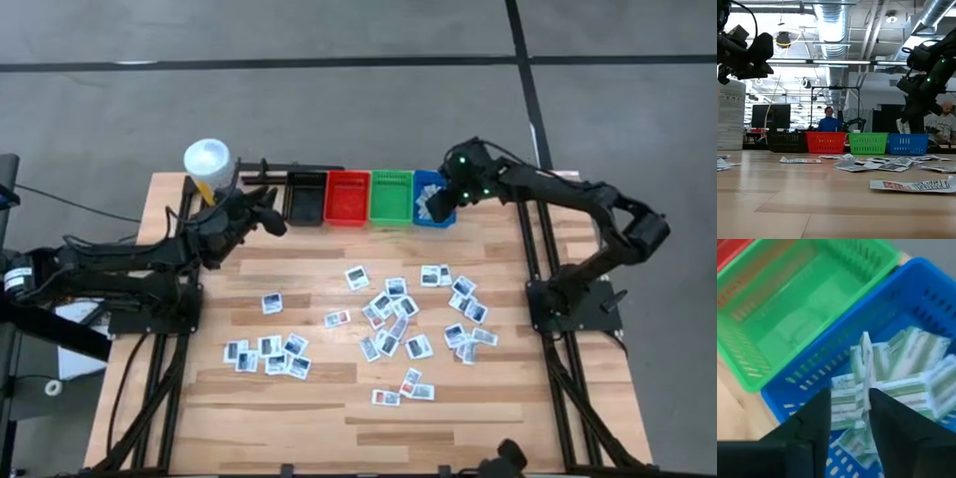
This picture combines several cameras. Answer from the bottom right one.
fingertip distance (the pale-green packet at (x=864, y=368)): 6.7 centimetres
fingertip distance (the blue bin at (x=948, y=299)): 10.6 centimetres
